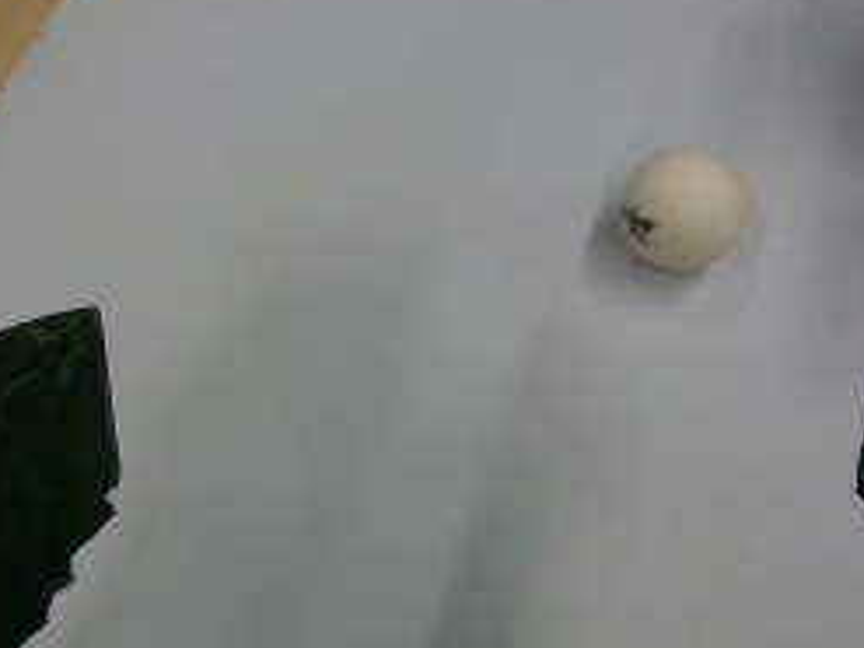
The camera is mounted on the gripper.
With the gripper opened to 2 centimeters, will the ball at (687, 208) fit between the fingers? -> No
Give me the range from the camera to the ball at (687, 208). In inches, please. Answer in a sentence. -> The z-distance from the camera to the ball at (687, 208) is 9.2 inches.
